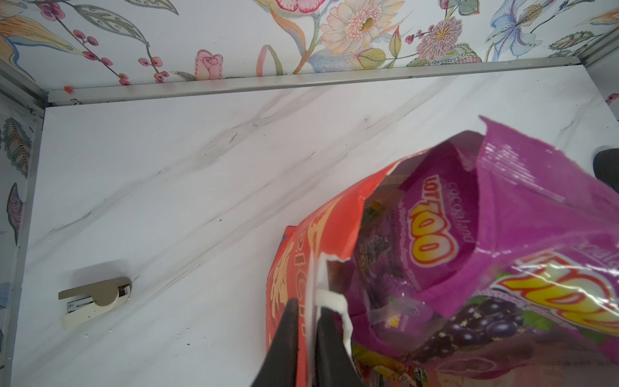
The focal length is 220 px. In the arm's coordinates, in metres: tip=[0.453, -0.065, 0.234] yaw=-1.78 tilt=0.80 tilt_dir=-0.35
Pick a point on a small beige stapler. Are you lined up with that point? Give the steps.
Small beige stapler: pixel (106, 294)
Spot straight below the gripper: (306, 311)
Gap right in the picture ≈ -0.207 m
Gap up in the picture ≈ -0.010 m, ignoring height (the point only appears above the landing spot because of the viewpoint)
Picture right, in the arm's axes = (cos(yaw), sin(yaw)) = (cos(-1.78), sin(-1.78)) = (-0.208, -0.978)
Picture up, in the arm's axes = (-sin(yaw), cos(yaw)) = (0.978, -0.208)
Move = gap right × picture right + gap up × picture up = -0.207 × (-0.208, -0.978) + (-0.010) × (0.978, -0.208) = (0.033, 0.205) m
Goal = tip + move = (0.453, -0.065) + (0.033, 0.205) = (0.486, 0.140) m
Distance to move = √(0.033² + 0.205²) = 0.208 m
Lined up (within 0.02 m)? 0.208 ≥ 0.02, so no
